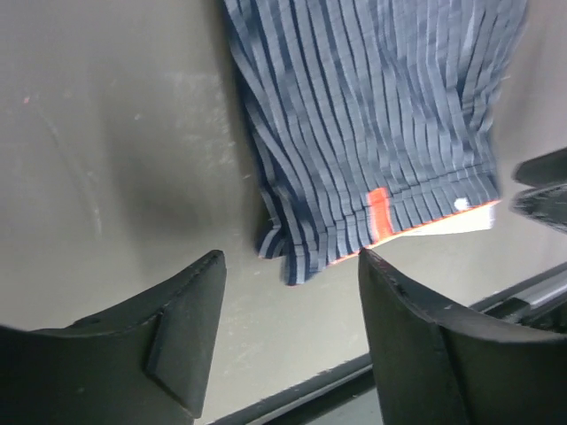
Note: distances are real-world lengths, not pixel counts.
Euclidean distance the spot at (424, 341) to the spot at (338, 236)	9.2 centimetres
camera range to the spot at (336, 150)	16.0 centimetres
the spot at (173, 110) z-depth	13.2 centimetres
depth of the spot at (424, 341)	7.5 centimetres
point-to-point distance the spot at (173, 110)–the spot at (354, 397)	24.4 centimetres
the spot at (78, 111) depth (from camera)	11.6 centimetres
